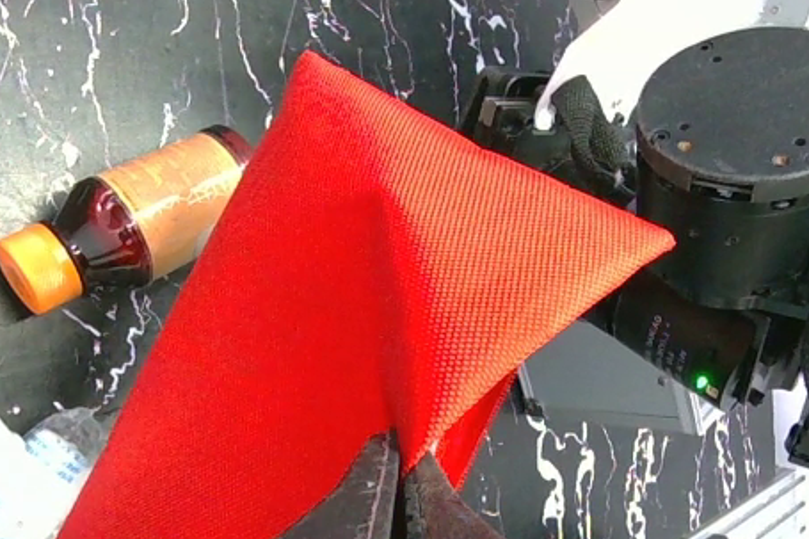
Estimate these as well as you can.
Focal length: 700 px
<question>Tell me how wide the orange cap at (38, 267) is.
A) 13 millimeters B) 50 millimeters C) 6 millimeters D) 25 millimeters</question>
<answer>D</answer>
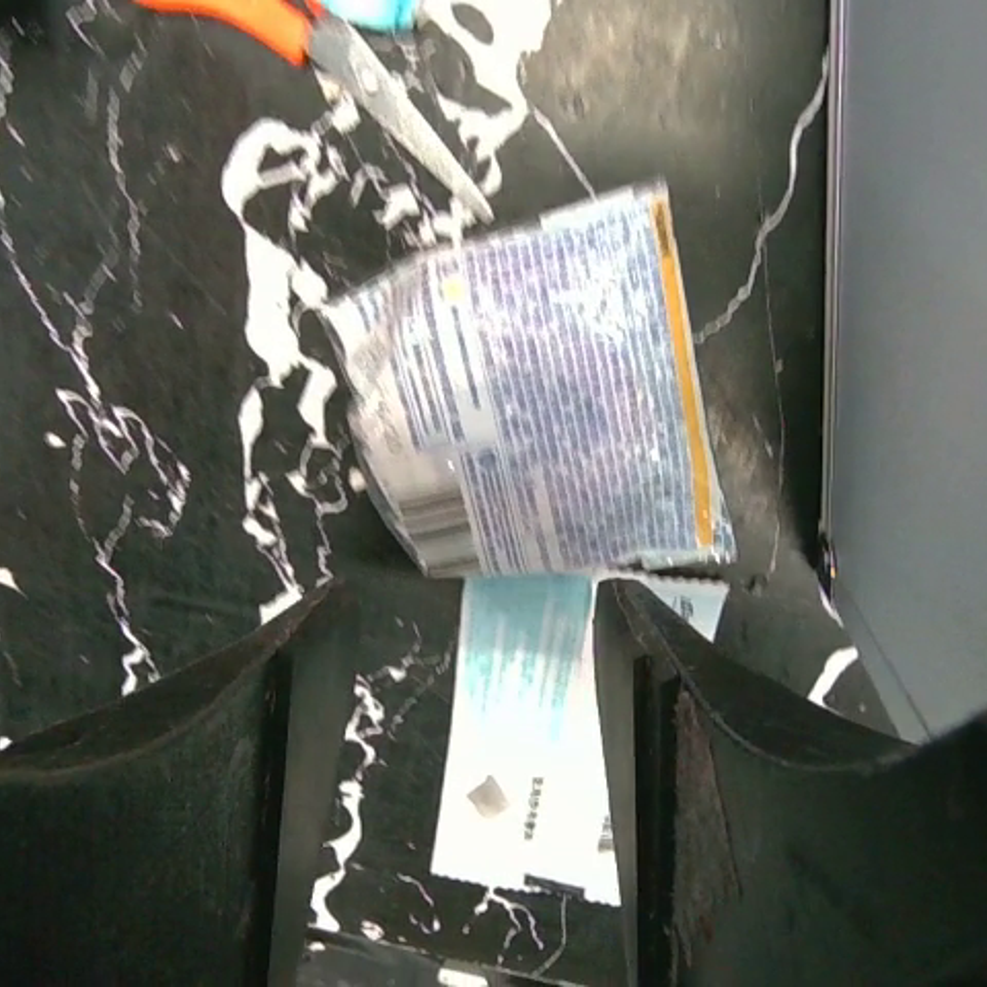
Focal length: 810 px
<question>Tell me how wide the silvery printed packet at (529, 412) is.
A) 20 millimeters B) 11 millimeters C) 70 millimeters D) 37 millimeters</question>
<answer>C</answer>
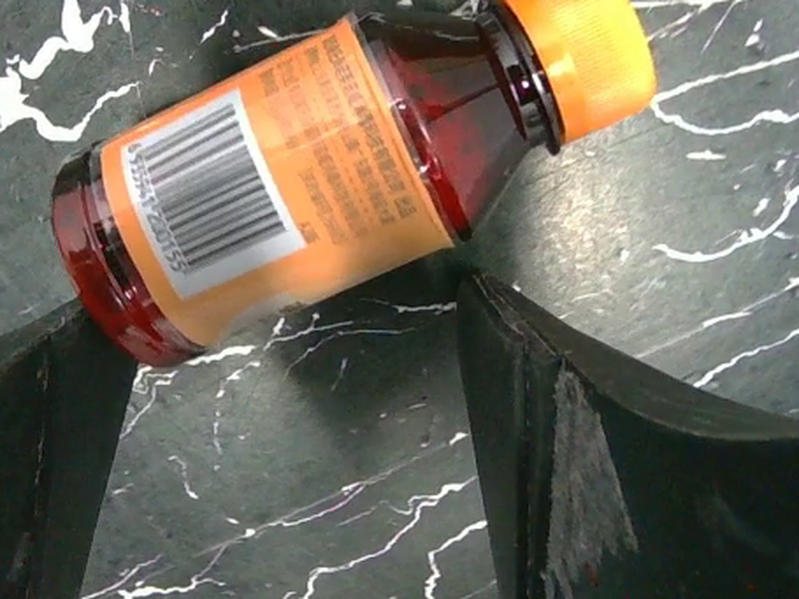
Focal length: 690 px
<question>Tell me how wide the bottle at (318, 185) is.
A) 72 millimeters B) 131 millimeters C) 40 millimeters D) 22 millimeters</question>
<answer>C</answer>
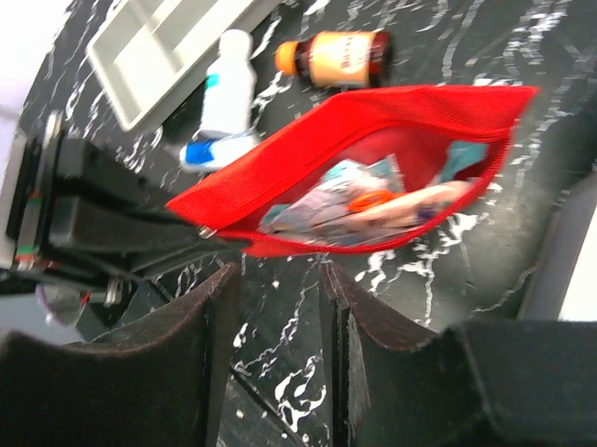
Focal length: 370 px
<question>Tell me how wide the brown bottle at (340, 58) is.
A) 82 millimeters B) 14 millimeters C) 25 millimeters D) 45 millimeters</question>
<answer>D</answer>
